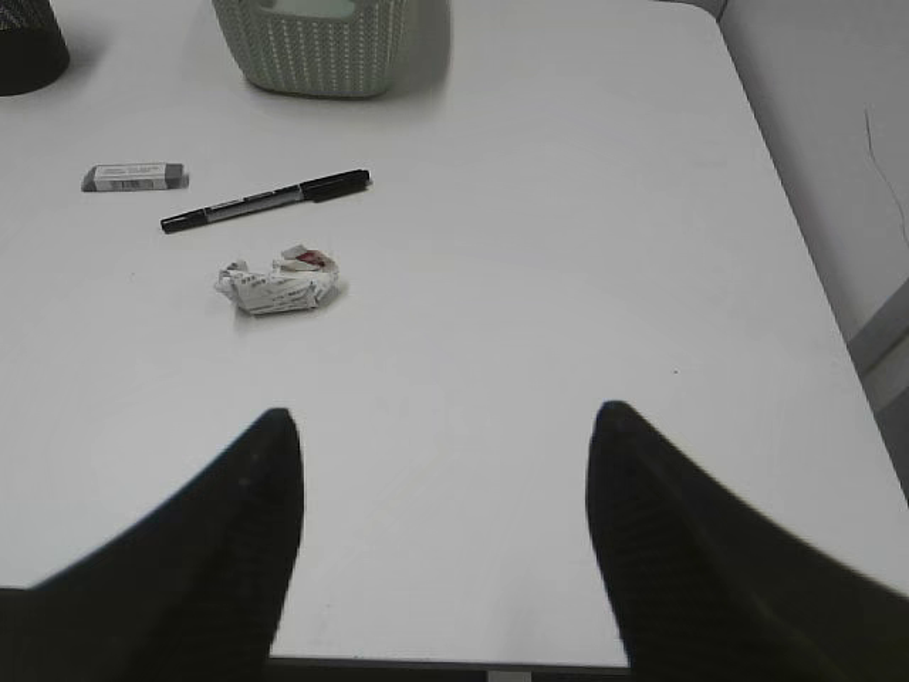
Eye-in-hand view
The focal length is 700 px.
Want the grey-and-white eraser farther from the image centre? Push it from which side, left or right? Answer: Right
If the grey-and-white eraser slid straight away from the gripper, which way would it move across this image, right or left? Answer: Left
